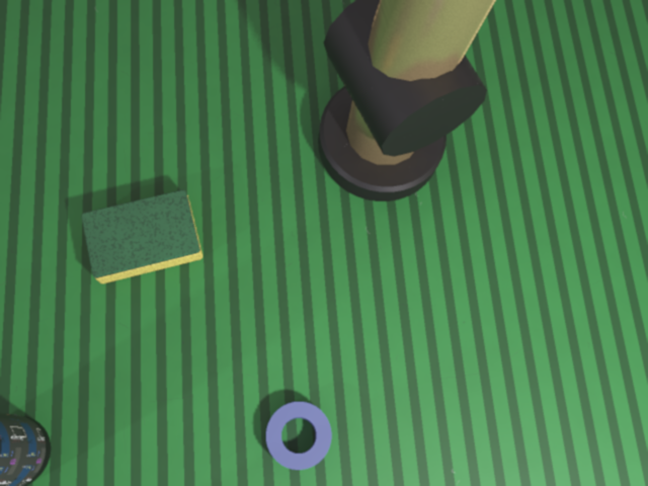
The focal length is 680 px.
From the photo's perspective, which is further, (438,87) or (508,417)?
(508,417)

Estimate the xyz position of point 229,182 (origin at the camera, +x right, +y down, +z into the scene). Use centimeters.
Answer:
(-9.8, -6.2, 69.8)

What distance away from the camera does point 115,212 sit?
2.139 feet

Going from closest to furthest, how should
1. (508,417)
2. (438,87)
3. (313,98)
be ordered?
(438,87) < (508,417) < (313,98)

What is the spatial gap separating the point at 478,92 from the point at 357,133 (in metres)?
0.134

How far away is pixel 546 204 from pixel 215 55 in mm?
392

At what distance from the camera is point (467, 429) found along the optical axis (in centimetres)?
64.0

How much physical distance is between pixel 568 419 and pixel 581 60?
0.401m

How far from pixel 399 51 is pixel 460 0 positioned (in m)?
0.072

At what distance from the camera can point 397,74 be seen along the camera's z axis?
20.74 inches

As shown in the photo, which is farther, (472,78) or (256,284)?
(256,284)

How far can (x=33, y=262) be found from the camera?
25.99 inches

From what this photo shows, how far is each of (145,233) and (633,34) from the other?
1.954 feet

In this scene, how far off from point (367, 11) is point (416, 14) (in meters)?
0.092

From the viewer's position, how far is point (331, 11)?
768 mm

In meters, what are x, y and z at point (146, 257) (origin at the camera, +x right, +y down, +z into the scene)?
(-0.169, 0.014, 0.641)

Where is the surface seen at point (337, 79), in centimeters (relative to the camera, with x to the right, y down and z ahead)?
(1.5, -18.0, 74.2)

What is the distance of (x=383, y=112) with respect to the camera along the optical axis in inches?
21.33

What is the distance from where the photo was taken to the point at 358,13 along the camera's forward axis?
0.547 m

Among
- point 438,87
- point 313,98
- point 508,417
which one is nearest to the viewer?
point 438,87

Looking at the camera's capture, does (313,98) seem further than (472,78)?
Yes

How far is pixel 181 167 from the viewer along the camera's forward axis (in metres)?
0.700

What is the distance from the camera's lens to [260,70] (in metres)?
0.739
